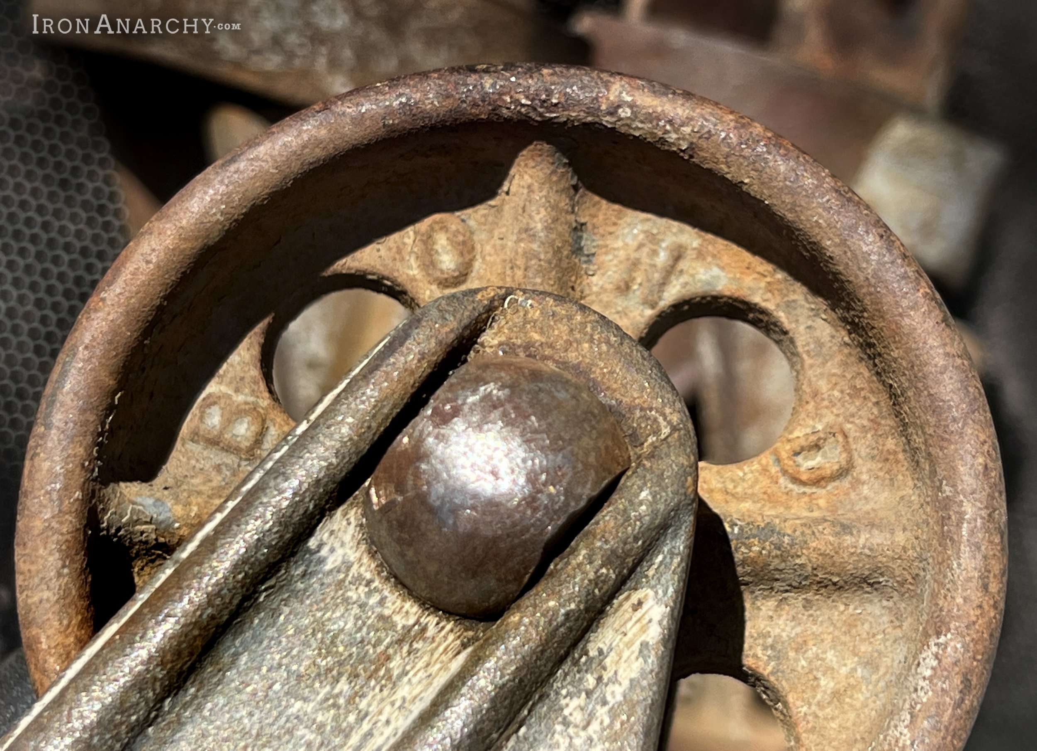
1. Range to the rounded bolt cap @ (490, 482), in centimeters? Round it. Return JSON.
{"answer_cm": 11}
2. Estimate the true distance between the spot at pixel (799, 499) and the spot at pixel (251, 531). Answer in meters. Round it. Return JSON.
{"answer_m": 0.07}
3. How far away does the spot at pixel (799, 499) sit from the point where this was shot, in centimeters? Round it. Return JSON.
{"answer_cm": 14}
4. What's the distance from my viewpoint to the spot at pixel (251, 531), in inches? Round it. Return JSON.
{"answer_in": 4}
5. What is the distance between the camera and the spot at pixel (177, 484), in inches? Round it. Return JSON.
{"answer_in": 6}
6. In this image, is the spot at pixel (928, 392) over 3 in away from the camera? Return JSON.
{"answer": true}
